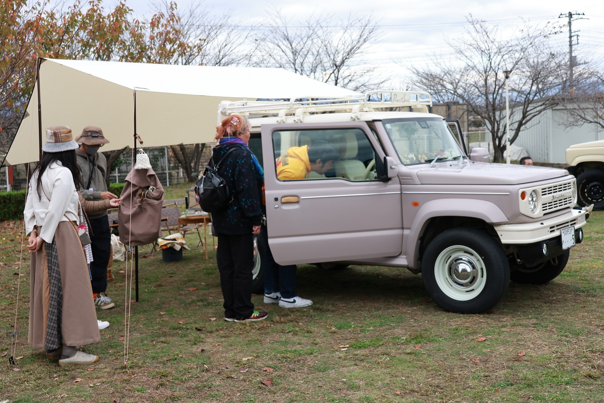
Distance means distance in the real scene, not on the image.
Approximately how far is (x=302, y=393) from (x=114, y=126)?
5.22 metres

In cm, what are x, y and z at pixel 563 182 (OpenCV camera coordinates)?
(261, -19, 584)

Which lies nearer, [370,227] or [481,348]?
[481,348]

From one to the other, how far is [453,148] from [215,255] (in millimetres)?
4953

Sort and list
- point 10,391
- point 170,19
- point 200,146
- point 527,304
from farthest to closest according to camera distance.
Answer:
point 200,146, point 170,19, point 527,304, point 10,391

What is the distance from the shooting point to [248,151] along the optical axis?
5543 mm

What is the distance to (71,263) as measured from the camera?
15.0 feet

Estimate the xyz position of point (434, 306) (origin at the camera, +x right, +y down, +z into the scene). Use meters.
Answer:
(1.35, 1.07, 5.98)

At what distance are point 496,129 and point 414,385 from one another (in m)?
24.9

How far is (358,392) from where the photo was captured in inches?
154

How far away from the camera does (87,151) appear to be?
6234 mm

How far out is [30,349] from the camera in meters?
5.16

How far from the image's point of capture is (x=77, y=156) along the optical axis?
620cm

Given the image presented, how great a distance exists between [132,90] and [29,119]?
2.10 meters

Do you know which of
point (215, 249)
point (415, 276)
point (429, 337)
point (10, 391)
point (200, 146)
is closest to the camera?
point (10, 391)

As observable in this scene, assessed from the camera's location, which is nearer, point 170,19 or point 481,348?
point 481,348

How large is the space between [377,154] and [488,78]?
69.1 feet

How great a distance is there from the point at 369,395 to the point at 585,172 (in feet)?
34.9

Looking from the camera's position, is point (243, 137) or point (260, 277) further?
point (260, 277)

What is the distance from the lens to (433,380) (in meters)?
4.08

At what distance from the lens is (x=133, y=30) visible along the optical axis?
14953 millimetres

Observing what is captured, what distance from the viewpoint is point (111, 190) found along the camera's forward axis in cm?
1736

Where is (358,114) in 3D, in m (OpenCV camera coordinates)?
(0.59, -0.90, 6.05)
